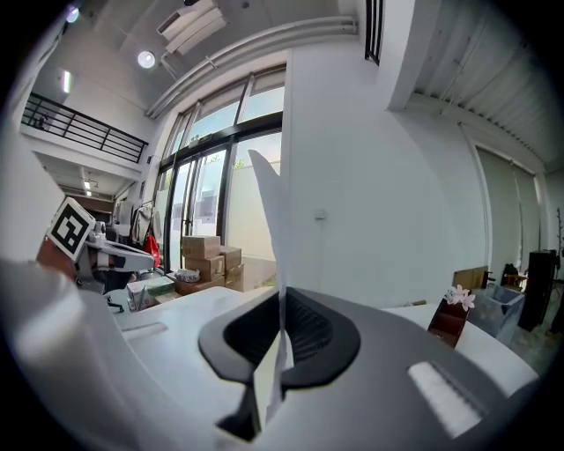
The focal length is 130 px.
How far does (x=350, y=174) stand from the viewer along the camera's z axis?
1.032 m

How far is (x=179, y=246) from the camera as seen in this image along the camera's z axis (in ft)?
6.737

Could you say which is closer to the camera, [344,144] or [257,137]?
[344,144]

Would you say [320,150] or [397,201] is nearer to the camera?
[397,201]

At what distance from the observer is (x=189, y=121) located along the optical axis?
2420mm

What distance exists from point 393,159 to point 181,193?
127.22 inches

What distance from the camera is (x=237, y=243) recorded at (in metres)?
1.693

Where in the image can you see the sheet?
(272, 211)

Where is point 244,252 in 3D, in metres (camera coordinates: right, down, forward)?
(-0.515, 0.393, 1.648)

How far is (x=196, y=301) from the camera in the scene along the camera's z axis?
48.8cm

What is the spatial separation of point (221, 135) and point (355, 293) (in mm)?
2778

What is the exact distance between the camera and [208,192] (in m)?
1.925

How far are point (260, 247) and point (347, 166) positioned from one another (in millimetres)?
1282

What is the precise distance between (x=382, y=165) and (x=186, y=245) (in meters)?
1.765

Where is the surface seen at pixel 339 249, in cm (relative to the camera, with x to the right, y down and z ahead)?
(44.2, 22.4, 101.2)

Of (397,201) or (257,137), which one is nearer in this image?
(397,201)

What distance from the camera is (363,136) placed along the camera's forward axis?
3.311 feet

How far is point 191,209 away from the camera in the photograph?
1985mm
